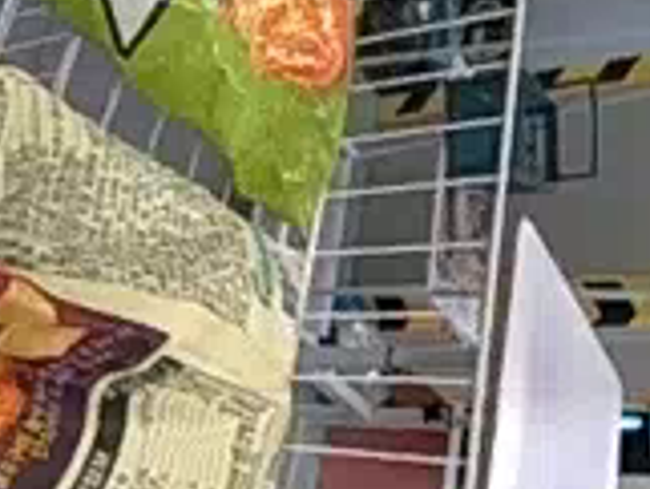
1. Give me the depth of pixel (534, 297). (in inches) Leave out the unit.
45.9
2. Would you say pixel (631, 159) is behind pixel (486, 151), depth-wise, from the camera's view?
yes
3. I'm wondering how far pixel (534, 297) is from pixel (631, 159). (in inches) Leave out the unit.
47.5
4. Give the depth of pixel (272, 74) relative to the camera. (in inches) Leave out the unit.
12.2
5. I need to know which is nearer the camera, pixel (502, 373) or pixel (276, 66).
pixel (276, 66)
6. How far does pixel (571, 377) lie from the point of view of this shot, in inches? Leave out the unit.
50.2
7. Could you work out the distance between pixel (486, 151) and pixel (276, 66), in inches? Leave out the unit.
58.9
